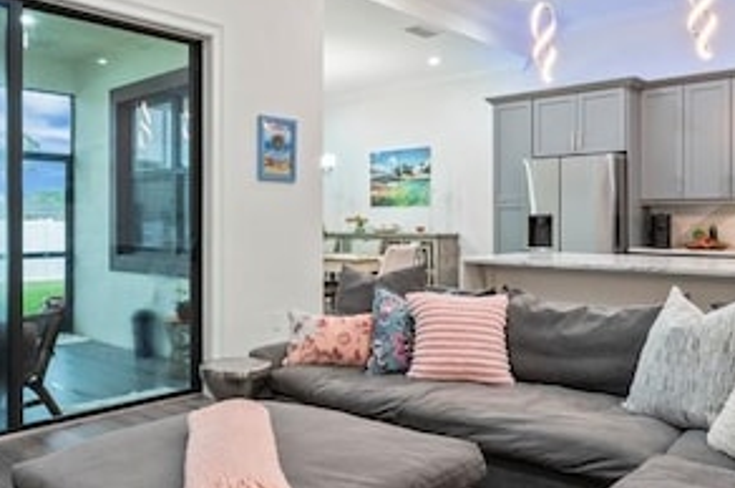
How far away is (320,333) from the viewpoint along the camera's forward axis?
11.2ft

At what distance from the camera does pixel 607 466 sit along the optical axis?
226 cm

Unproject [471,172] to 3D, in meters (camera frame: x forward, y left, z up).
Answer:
(8.43, -1.26, 0.91)

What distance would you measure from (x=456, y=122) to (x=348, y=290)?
209 inches

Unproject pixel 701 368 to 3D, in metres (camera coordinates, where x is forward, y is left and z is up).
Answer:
(2.51, -1.17, -0.44)

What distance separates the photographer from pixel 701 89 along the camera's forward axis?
20.8 feet

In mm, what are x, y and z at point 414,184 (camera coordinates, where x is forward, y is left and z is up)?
(8996, -574, 811)

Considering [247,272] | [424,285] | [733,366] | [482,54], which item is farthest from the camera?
[482,54]

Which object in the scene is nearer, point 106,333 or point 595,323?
point 595,323

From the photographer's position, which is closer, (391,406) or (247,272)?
(391,406)

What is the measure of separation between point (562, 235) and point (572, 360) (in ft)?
12.9

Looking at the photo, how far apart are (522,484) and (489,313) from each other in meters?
0.94

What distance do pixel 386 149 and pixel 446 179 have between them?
1.12m

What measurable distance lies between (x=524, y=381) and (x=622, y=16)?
524 cm

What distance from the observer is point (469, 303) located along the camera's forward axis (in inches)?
129

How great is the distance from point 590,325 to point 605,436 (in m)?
0.77

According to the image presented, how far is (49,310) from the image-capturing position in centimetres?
360

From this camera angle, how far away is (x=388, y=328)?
3278 millimetres

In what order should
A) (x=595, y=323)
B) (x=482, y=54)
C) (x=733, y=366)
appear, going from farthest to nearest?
(x=482, y=54) → (x=595, y=323) → (x=733, y=366)

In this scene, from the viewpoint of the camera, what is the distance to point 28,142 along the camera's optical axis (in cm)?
347

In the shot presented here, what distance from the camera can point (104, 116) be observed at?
3888 millimetres

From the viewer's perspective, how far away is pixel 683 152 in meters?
6.47

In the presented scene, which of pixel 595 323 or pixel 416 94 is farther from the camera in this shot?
pixel 416 94
